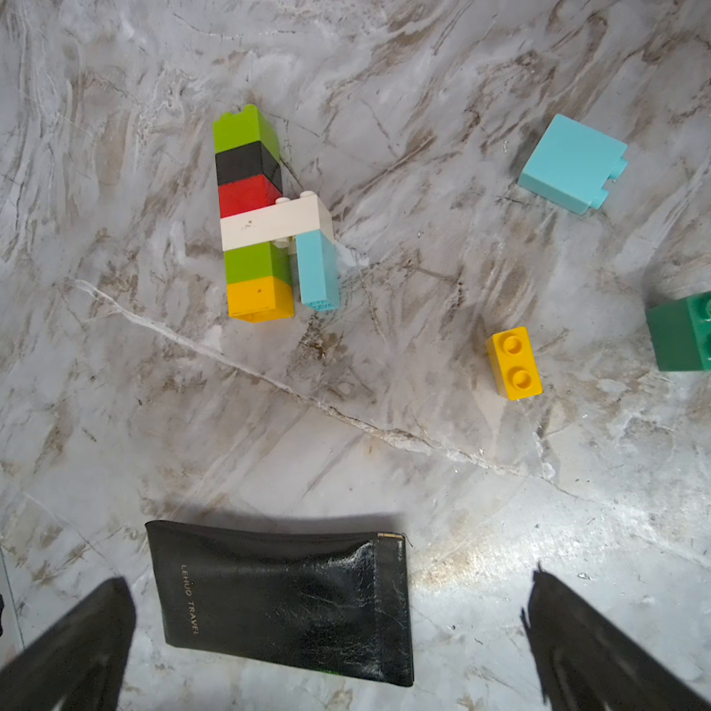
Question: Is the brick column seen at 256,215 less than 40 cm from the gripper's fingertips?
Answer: yes

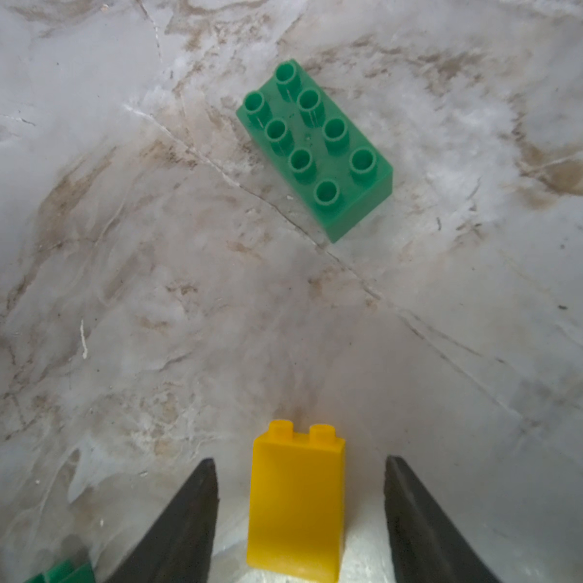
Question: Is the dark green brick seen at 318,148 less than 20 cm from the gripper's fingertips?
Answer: yes

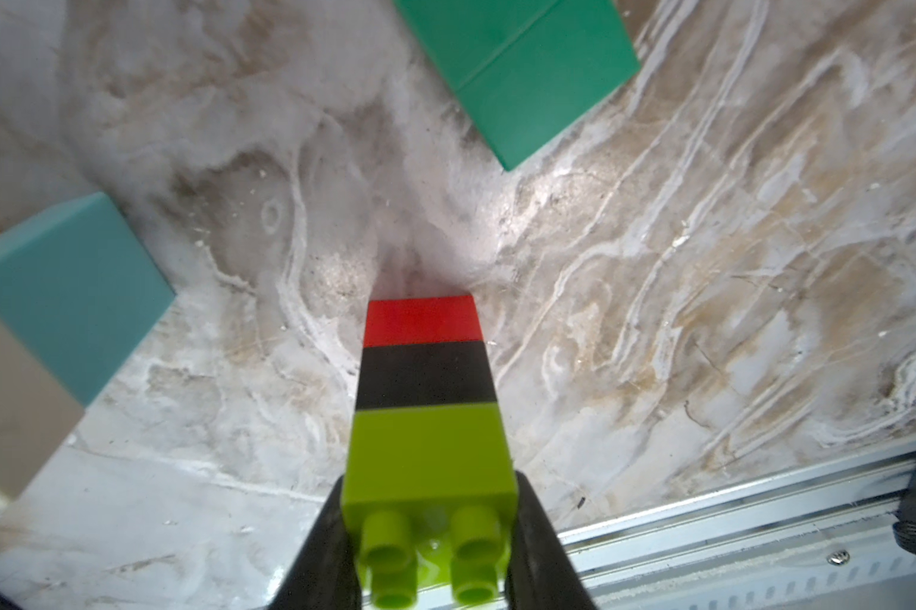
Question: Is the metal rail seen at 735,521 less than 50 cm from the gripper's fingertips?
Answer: yes

